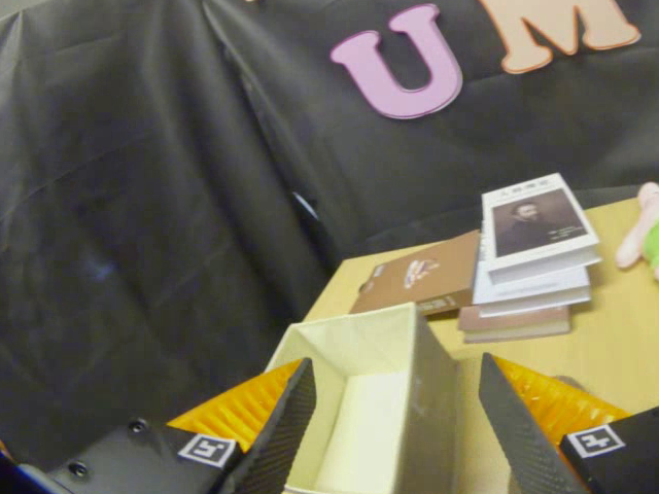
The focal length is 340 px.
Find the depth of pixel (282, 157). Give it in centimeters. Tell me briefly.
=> The range from the camera to pixel (282, 157) is 107.8 cm.
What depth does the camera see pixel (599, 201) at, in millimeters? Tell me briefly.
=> Looking through the camera, pixel (599, 201) is about 650 mm away.
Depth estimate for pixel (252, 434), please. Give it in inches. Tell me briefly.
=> Seen from the camera, pixel (252, 434) lies at a depth of 3.5 in.
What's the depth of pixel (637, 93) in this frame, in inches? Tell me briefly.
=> The distance between the lens and pixel (637, 93) is 17.9 in.
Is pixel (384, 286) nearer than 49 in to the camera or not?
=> Yes
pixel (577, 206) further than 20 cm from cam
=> Yes
